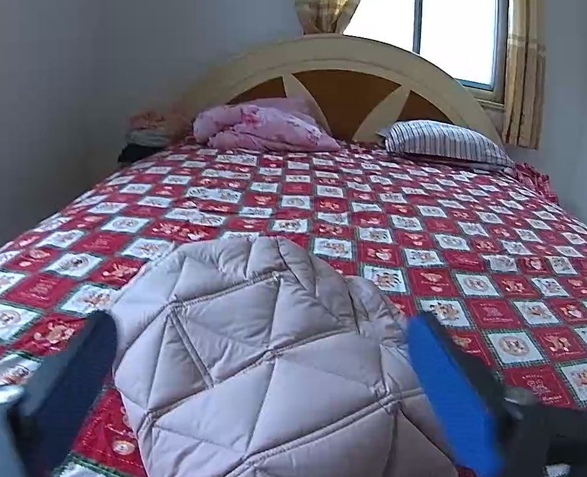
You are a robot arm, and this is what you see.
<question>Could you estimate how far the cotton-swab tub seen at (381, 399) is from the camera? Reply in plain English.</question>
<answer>I don't see any cotton-swab tub in this image.</answer>
<question>Give me the depth of the red patterned bedspread seen at (506, 251). Reply in plain English.</question>
<answer>The camera is 82.9 cm from the red patterned bedspread seen at (506, 251).</answer>
